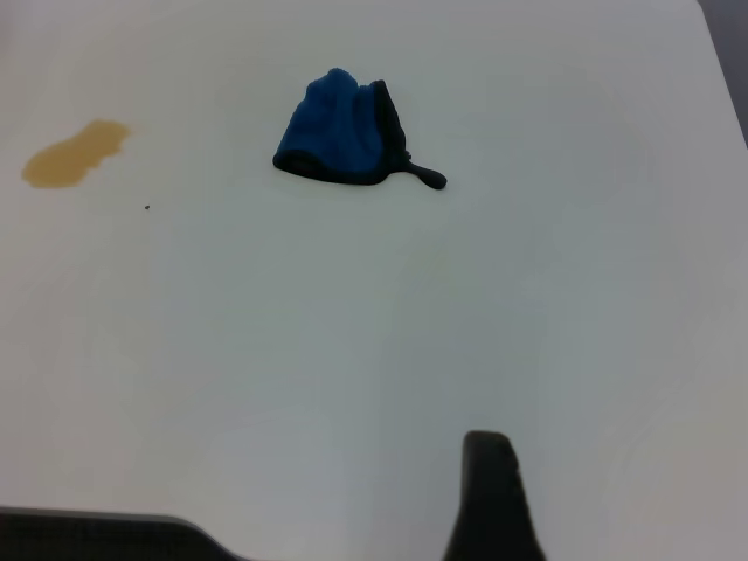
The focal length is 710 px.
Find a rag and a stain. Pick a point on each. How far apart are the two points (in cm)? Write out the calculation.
Rag: pixel (339, 143), depth ~ 61.6 cm
Stain: pixel (75, 153), depth ~ 61.7 cm
Gap in the image plane ~ 22.7 cm
Depth gap = 61.7 - 61.6 = 0.1 cm
Total distance = sqrt(gap in the image plane**2 + depth gap**2) = sqrt(22.7**2 + 0.1**2) = 22.7 cm
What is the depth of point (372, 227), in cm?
58.6
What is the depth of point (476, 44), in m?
0.71
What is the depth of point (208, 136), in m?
0.63
